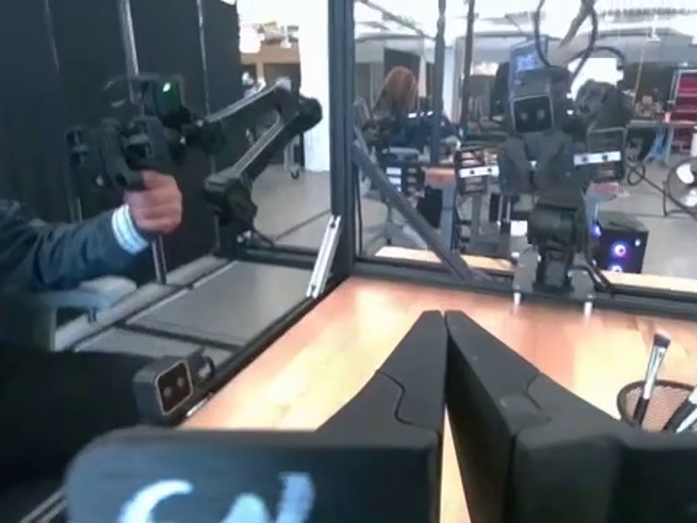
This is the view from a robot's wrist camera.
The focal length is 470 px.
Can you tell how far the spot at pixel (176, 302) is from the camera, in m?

Around 2.891 m.

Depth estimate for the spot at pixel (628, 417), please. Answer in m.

Around 0.329 m.

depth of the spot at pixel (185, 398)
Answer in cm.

Around 50.4 cm.

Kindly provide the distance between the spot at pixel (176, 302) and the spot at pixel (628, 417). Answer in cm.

Around 284.1 cm.

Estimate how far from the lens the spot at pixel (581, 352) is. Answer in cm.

Around 59.8 cm.

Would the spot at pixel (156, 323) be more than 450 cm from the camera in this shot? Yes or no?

No.

